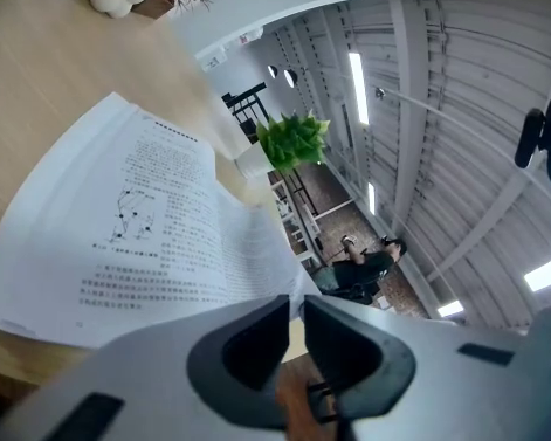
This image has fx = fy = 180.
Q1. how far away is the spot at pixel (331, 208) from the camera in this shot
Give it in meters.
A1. ~4.21 meters

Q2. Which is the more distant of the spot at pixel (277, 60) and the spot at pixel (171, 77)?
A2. the spot at pixel (277, 60)

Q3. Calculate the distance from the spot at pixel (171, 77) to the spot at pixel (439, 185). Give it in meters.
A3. ~3.36 meters

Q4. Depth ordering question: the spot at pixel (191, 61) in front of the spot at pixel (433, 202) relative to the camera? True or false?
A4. true

